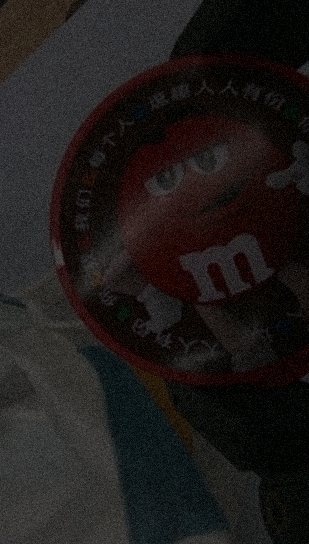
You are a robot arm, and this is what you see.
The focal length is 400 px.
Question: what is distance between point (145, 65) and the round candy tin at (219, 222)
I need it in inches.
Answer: The straight-line distance between point (145, 65) and the round candy tin at (219, 222) is 10.5 in.

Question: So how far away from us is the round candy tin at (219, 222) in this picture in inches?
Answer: Relative to the camera, the round candy tin at (219, 222) sits at a depth of 3.1 in.

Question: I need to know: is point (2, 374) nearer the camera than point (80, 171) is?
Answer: No.

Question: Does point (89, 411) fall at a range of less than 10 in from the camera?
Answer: Yes.

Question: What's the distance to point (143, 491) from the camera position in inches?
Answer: Measured from the camera, point (143, 491) is 6.2 in away.

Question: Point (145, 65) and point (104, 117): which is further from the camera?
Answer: Measured from the camera, the farther of point (145, 65) and point (104, 117) is point (145, 65).

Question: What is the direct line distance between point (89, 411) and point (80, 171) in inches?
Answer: Straight-line distance, point (89, 411) to point (80, 171): 5.6 in.

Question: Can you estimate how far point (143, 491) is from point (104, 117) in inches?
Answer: Measured in 3D, the distance from point (104, 117) to point (143, 491) is 5.5 in.

